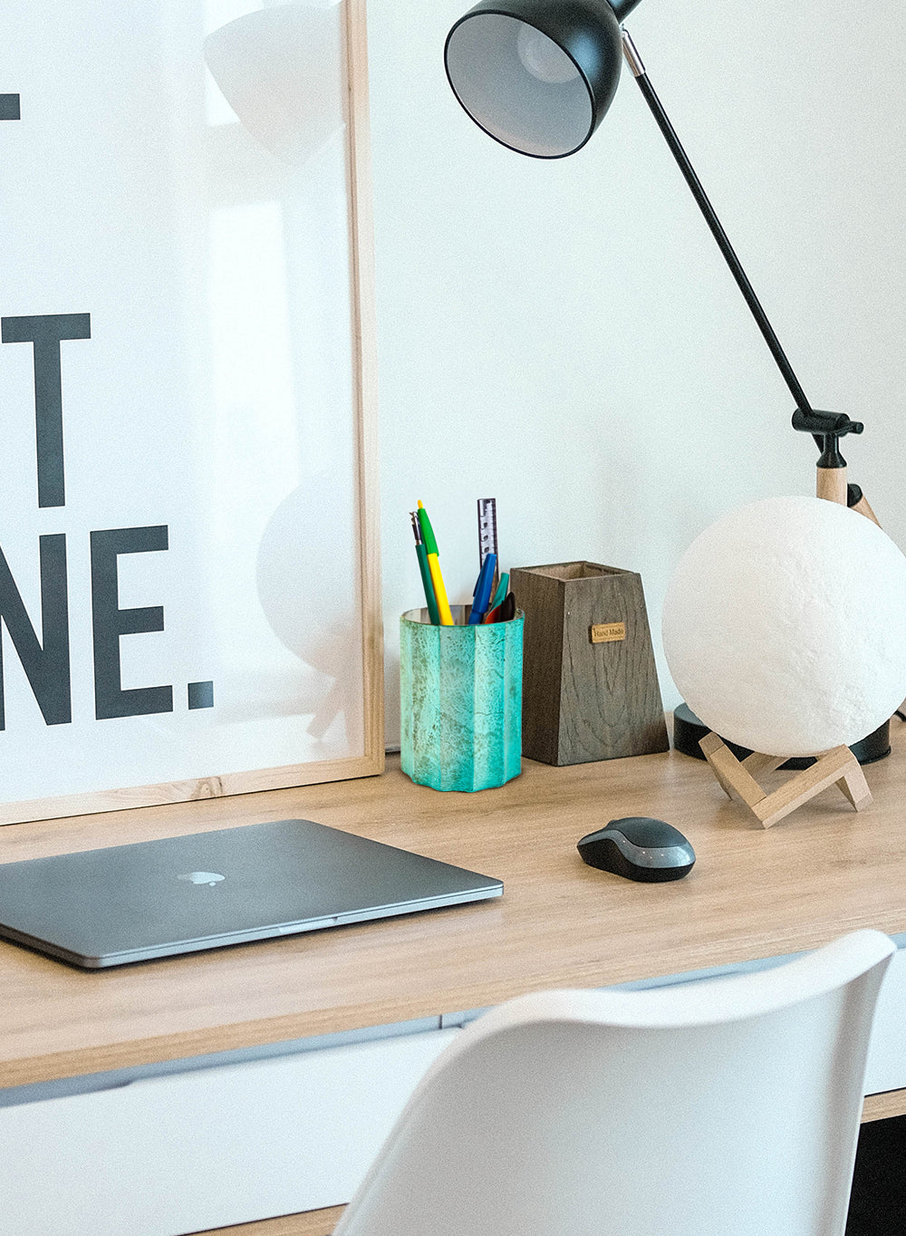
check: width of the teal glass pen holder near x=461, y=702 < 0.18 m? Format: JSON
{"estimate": true}

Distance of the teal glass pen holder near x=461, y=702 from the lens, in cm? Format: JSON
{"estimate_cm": 160.3}

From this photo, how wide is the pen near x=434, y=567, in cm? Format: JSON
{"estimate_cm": 0.9}

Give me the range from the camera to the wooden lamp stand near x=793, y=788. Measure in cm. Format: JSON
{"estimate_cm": 153.7}

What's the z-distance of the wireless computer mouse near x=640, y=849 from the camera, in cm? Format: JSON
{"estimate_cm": 142.3}

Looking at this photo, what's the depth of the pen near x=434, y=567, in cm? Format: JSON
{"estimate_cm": 163.3}

